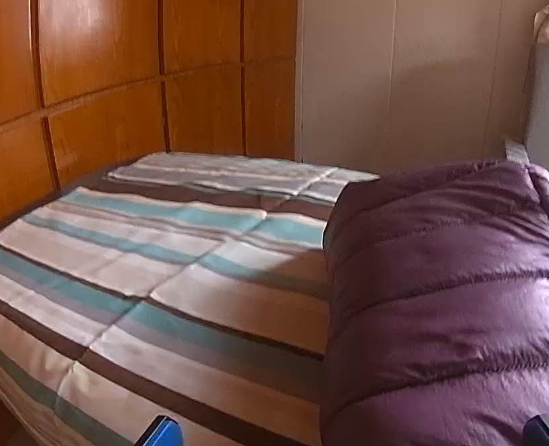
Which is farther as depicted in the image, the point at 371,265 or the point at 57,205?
the point at 57,205

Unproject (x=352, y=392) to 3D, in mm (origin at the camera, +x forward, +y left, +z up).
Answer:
(157, -31, -70)

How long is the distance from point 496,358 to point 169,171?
735 mm

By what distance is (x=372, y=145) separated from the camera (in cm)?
164.7

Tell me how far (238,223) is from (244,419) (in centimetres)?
31.9

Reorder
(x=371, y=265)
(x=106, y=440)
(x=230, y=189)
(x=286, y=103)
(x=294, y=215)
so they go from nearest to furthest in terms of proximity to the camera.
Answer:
(x=371, y=265) < (x=106, y=440) < (x=294, y=215) < (x=230, y=189) < (x=286, y=103)

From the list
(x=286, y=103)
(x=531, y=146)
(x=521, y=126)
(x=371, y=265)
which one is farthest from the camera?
(x=286, y=103)

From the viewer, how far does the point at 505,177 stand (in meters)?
0.25

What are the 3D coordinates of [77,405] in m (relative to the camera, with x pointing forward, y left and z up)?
(0.283, 0.167, -0.136)

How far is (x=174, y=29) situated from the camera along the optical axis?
3.614 ft

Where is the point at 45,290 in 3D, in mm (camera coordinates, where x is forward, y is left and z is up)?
(435, 278, -65)

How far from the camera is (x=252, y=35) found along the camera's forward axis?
140.9 centimetres

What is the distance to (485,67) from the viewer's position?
4.222 feet

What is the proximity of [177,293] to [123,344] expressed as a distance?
0.08 metres

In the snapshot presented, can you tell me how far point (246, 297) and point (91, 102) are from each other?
805 millimetres

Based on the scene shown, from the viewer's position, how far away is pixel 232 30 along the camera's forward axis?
1.32m

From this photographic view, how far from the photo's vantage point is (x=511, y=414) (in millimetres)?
120

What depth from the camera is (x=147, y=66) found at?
3.493 ft

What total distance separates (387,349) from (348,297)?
53mm

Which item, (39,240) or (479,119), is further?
(479,119)

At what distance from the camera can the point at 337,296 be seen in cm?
22.8

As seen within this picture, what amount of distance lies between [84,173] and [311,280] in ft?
2.59

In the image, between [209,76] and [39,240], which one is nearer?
[39,240]
